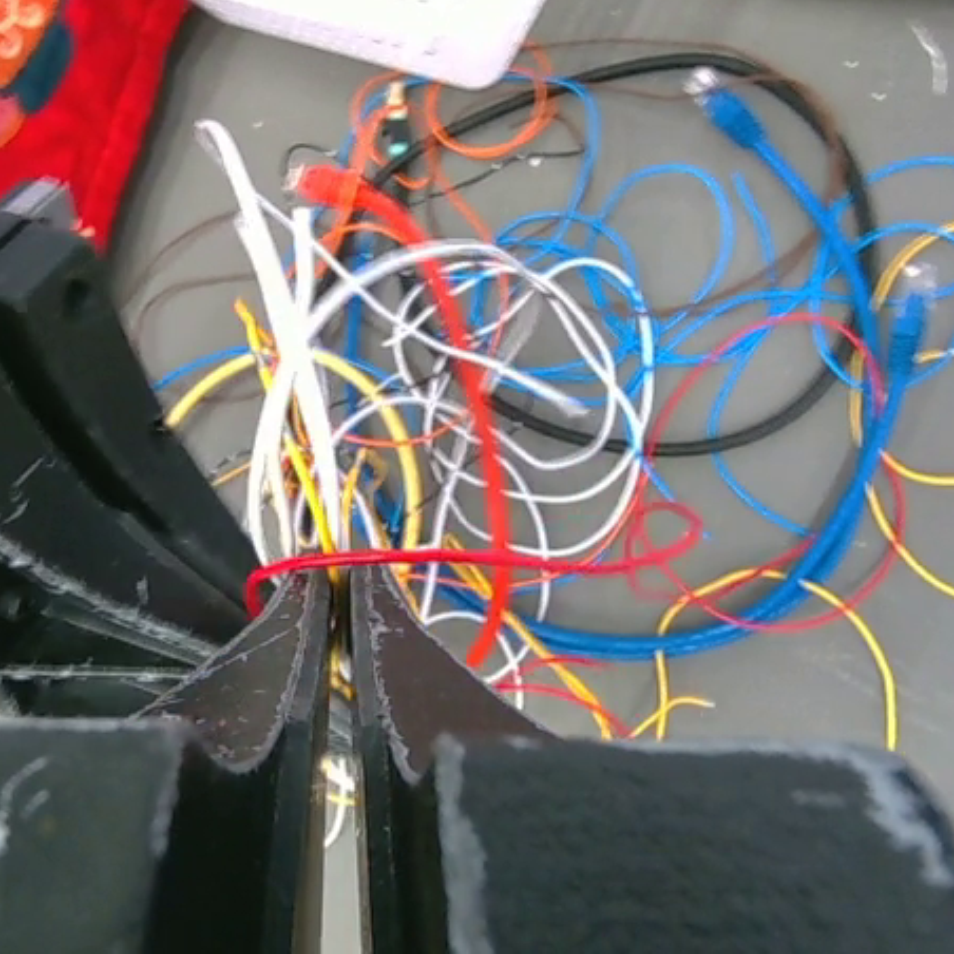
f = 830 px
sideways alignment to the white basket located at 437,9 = Right: 1.4 inches
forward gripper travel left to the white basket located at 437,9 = 10.9 inches
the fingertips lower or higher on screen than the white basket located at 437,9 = Lower
